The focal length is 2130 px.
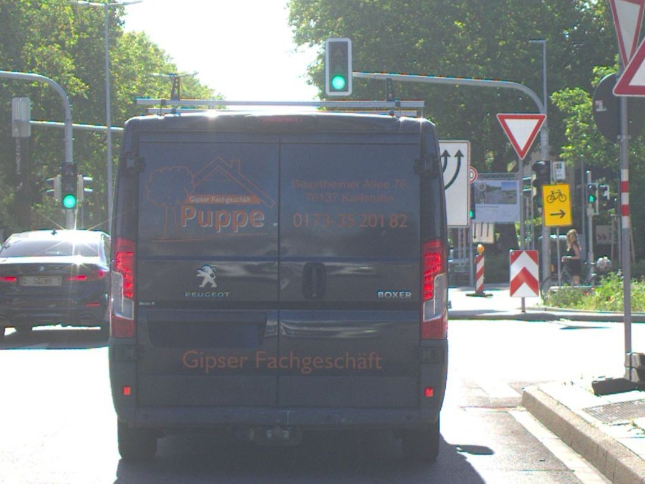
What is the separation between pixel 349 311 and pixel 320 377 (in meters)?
0.41

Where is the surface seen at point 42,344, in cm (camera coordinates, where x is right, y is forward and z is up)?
(-347, 2642, -126)

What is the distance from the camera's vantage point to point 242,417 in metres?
12.3

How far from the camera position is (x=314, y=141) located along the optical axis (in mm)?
12307

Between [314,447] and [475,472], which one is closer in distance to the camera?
[314,447]

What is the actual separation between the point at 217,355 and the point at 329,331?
0.65m

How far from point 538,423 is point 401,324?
425cm

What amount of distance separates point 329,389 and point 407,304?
2.19ft

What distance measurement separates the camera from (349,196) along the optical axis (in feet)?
40.3

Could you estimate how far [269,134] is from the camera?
1229 centimetres

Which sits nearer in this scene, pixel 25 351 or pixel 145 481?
pixel 145 481

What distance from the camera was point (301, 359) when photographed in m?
12.3

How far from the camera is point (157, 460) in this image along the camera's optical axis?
42.5 feet

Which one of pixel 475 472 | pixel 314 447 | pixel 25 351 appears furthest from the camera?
pixel 25 351

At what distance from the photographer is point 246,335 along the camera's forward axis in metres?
12.4

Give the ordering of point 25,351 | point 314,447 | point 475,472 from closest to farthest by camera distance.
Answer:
point 314,447, point 475,472, point 25,351

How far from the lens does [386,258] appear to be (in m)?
12.3

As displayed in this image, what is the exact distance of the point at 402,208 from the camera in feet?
40.4

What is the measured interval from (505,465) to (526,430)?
2.26m

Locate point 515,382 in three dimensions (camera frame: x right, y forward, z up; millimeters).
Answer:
(1822, 20077, -1308)

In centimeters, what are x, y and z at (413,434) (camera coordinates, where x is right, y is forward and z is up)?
(52, 1226, -110)

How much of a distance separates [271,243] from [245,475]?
1.51 metres
